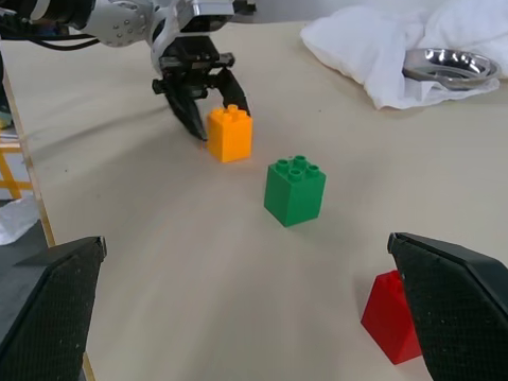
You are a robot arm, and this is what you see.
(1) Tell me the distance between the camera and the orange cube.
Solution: 14.9 inches or so.
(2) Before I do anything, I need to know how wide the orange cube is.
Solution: 1.6 inches
